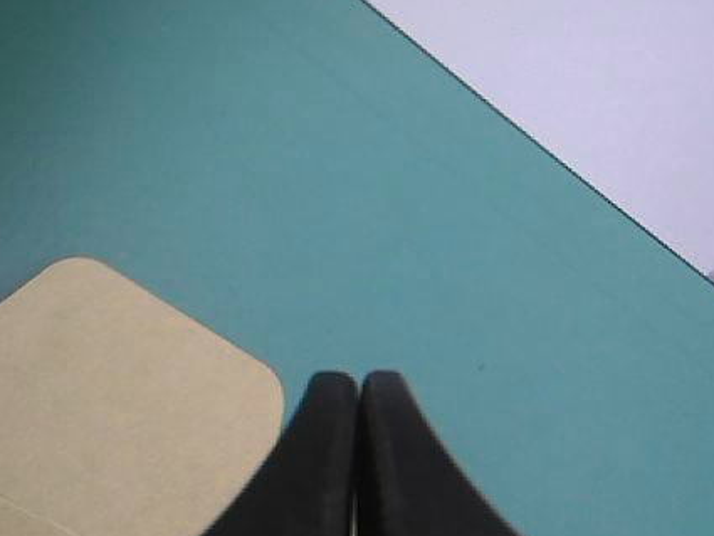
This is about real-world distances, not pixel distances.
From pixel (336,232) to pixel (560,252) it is 140 millimeters.
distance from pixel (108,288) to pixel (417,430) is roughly 298 millimeters
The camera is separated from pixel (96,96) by 390 millimeters.
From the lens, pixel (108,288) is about 374 millimeters away.
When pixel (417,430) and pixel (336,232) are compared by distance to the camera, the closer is pixel (417,430).
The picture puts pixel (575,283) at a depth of 483 millimeters.
